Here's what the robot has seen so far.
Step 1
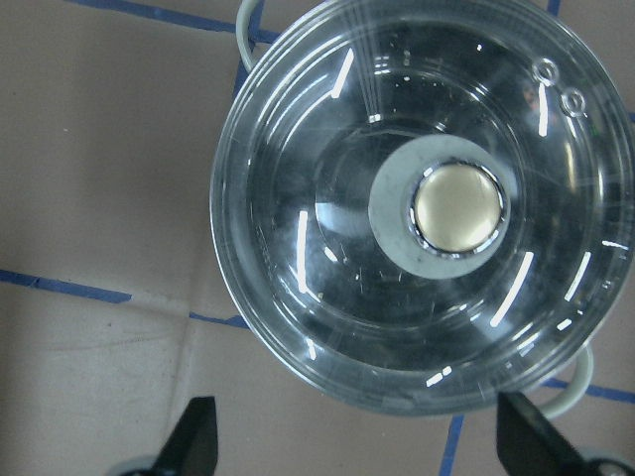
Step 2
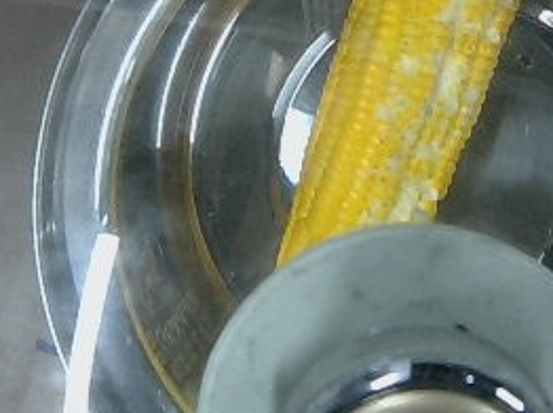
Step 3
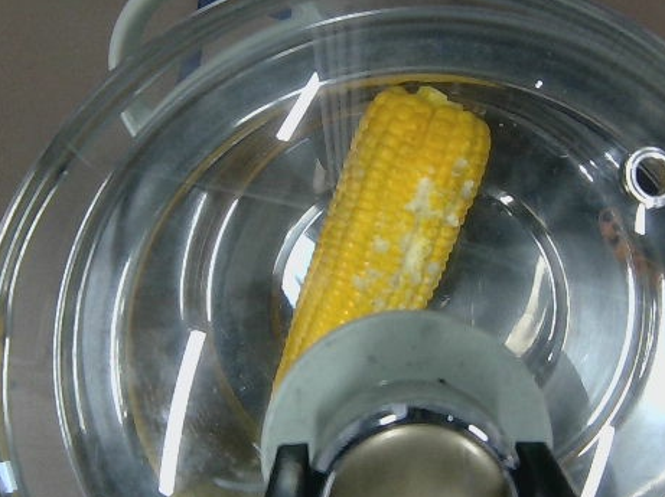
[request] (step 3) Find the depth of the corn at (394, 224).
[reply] 23.9cm.
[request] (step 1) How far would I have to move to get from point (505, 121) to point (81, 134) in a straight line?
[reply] 32.8cm.
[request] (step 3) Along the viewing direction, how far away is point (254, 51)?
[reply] 19.2cm.
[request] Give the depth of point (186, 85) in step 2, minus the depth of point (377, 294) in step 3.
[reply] 3.8cm.
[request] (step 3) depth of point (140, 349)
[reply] 23.0cm.
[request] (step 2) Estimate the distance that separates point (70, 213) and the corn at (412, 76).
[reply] 10.7cm.
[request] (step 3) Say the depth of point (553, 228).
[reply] 26.9cm.
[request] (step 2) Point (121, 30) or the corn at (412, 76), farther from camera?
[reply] The corn at (412, 76).
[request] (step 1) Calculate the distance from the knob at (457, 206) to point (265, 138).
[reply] 12.6cm.
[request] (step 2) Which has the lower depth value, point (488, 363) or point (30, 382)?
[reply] Point (488, 363).
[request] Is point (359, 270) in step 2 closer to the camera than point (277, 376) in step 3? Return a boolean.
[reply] True
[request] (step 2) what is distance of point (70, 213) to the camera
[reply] 27.4cm.
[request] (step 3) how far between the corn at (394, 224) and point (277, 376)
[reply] 8.1cm.
